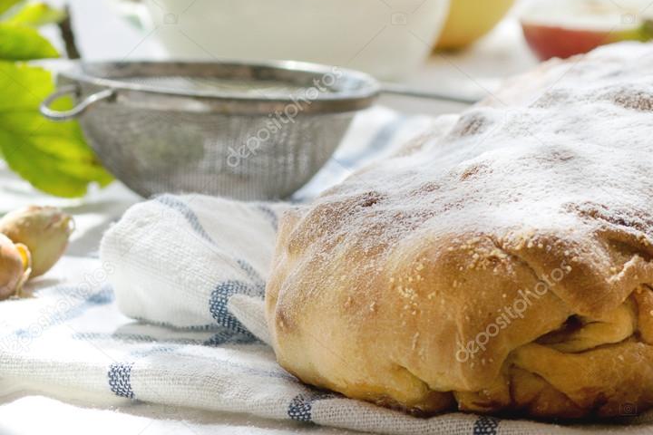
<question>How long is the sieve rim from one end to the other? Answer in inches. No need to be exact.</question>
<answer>Roughly 4 in.</answer>
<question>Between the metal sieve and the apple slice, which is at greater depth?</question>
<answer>The apple slice sits farther back.</answer>
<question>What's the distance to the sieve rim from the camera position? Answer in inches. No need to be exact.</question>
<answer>I'd estimate 31 in.</answer>
